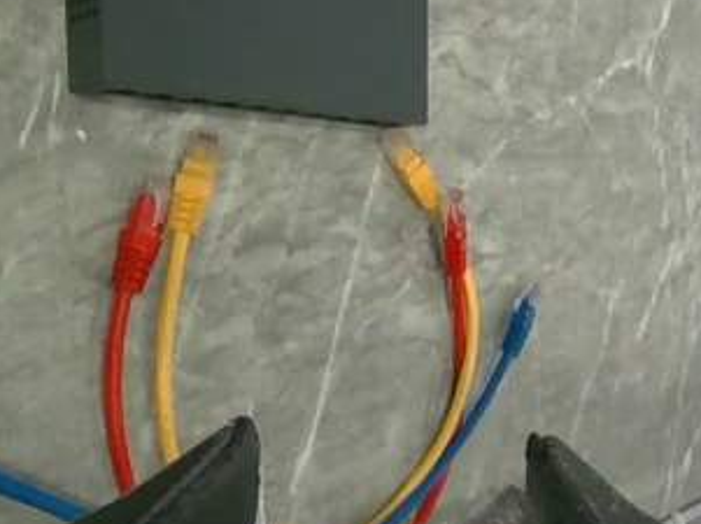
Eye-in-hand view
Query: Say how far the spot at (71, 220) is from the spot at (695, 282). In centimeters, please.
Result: 49.2
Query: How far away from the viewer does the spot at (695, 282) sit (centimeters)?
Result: 66.7
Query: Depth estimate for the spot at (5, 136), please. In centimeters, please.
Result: 31.2
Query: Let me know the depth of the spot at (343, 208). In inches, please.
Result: 16.4
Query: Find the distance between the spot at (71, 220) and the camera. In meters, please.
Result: 0.327
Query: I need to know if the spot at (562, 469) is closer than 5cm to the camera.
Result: No
